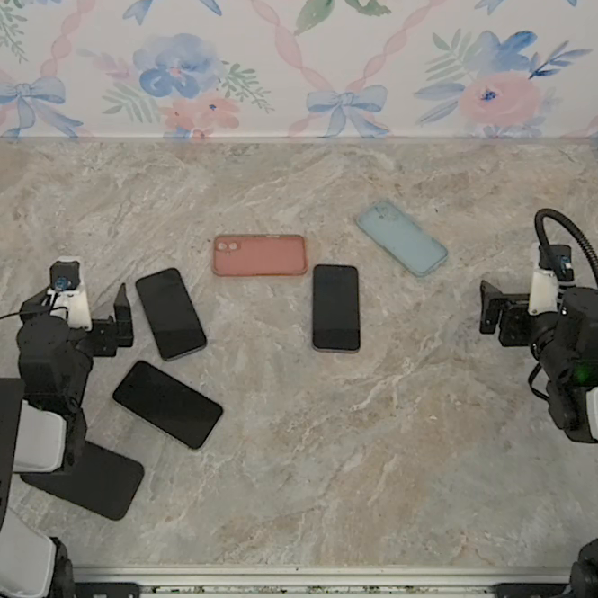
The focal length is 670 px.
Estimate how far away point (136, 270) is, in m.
1.06
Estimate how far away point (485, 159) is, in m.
1.22
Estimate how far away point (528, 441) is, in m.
0.89
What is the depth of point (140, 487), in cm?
85.3
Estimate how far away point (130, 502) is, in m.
0.84
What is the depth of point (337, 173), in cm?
119.8
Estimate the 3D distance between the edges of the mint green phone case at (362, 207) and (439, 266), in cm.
15.9
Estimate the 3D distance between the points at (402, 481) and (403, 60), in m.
0.66
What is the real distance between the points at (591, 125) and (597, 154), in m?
0.06
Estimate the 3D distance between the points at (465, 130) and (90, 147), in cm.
69.7
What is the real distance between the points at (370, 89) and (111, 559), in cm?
83.1
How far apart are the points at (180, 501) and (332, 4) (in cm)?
75.5
